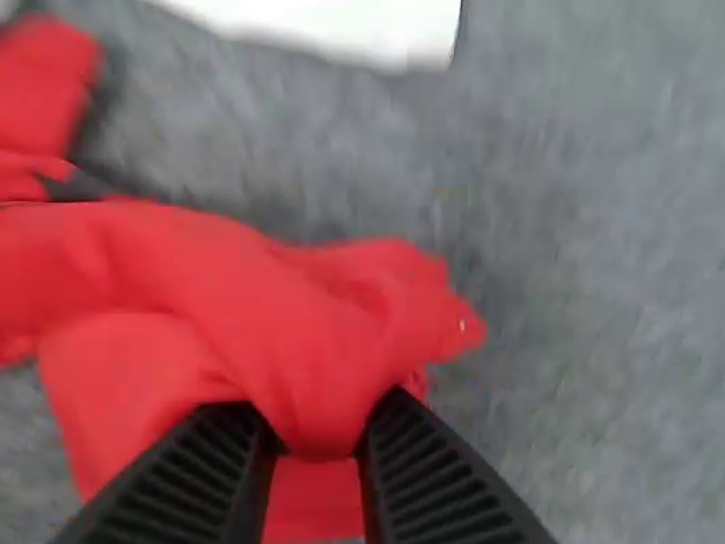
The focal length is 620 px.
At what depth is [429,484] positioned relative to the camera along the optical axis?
0.10 meters

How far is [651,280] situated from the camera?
1.005ft

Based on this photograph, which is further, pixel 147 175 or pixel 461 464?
pixel 147 175

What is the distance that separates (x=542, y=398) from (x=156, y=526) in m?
0.23

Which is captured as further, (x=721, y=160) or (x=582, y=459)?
(x=721, y=160)

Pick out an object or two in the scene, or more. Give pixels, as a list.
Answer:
- red shirt [186, 288]

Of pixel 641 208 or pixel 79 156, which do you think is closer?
pixel 79 156

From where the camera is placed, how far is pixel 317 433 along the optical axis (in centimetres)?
11.6

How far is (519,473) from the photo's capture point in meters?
0.27

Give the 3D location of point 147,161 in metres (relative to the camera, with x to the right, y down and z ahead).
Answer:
(-0.084, -0.043, 0.244)

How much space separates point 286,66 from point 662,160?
7.70 inches

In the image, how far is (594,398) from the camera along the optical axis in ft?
0.95

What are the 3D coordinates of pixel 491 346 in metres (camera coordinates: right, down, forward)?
(0.058, 0.033, 0.277)

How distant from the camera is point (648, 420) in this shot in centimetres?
29.6

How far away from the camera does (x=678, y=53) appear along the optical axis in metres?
0.33

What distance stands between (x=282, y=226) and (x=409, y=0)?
107mm

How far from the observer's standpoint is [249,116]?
0.847 ft

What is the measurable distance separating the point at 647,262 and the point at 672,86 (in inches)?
3.83
